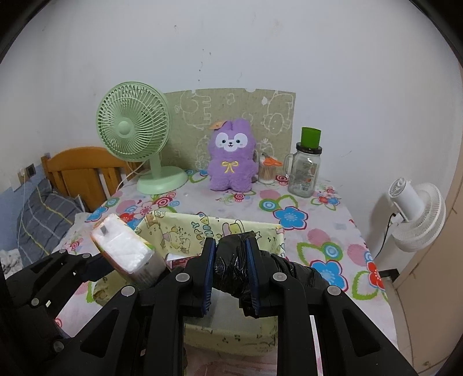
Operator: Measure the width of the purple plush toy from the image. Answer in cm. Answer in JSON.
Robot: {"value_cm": 12.1}
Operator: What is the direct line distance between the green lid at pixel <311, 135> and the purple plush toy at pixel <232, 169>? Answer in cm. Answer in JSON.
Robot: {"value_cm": 22.5}
